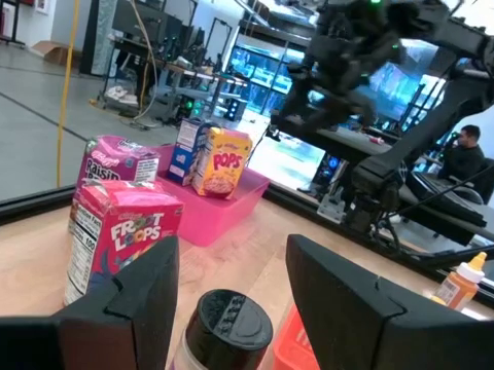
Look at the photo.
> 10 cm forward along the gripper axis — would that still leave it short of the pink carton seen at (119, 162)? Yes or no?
Yes
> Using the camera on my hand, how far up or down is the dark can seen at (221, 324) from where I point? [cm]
Down 6.0 cm
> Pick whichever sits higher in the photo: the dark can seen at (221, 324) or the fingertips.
The fingertips
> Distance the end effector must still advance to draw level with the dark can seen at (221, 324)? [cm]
3.1 cm
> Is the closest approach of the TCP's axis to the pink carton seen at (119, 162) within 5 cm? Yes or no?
No
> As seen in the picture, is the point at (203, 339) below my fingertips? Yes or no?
Yes
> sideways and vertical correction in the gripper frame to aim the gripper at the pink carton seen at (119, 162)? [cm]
Left 9.1 cm, down 3.5 cm
